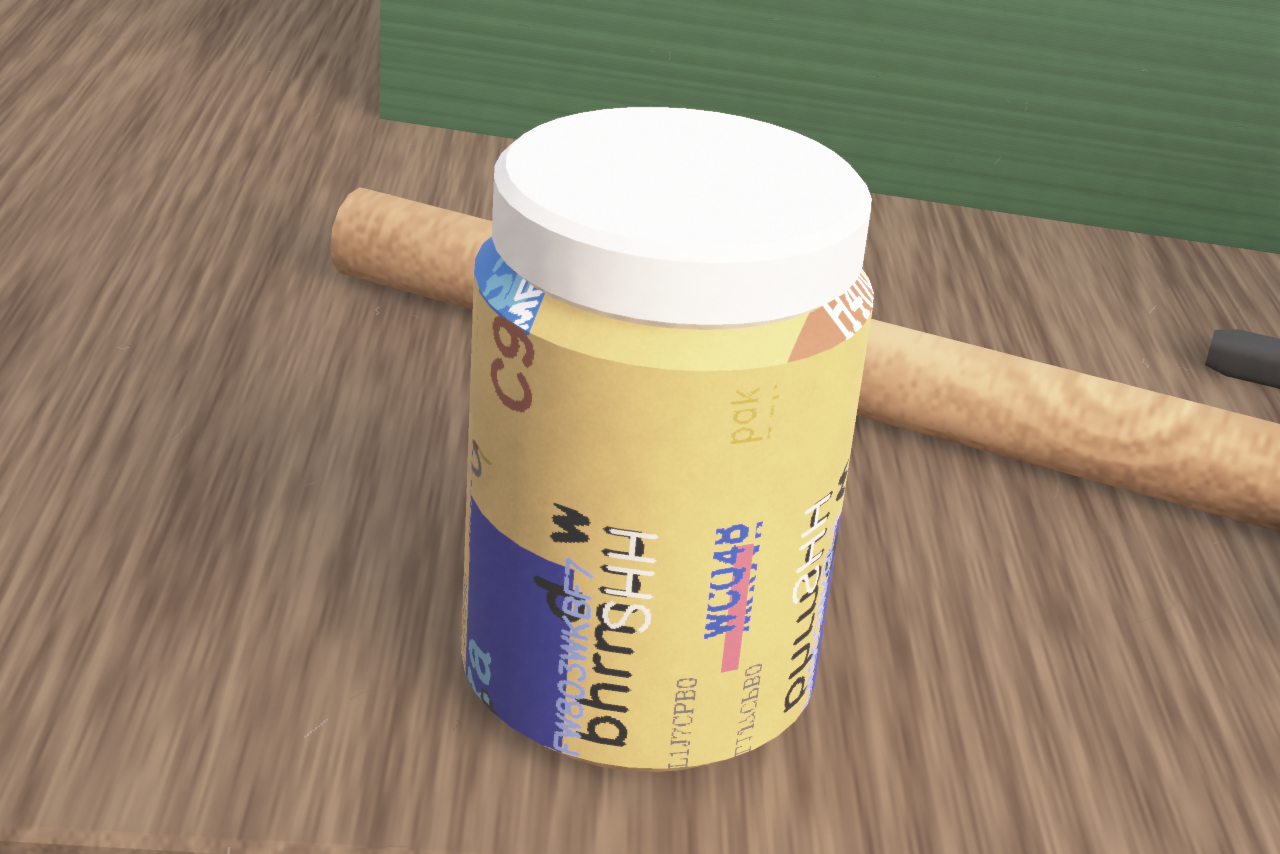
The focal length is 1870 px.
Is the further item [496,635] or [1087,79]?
[1087,79]

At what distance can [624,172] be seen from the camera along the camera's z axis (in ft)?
1.052

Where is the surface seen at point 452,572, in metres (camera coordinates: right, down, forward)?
(-0.041, 0.032, 0.404)

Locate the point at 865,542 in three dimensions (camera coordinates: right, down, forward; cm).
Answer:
(5.2, 2.6, 42.7)

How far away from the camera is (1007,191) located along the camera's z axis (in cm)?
59.8

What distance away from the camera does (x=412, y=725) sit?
359mm

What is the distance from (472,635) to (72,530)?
107 mm

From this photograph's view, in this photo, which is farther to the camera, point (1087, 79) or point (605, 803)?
point (1087, 79)

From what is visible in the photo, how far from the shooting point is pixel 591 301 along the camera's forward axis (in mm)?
303

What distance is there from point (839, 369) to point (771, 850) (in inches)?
3.49

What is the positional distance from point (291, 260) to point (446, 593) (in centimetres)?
16.9

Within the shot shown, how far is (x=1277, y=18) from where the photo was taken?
55.5 centimetres

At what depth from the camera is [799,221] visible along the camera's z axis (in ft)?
1.011

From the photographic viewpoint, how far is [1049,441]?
447 millimetres

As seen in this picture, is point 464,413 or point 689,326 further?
point 464,413

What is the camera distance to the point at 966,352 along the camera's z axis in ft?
1.501

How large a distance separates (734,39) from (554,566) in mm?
307

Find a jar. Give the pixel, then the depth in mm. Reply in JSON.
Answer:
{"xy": [660, 431], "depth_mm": 308}
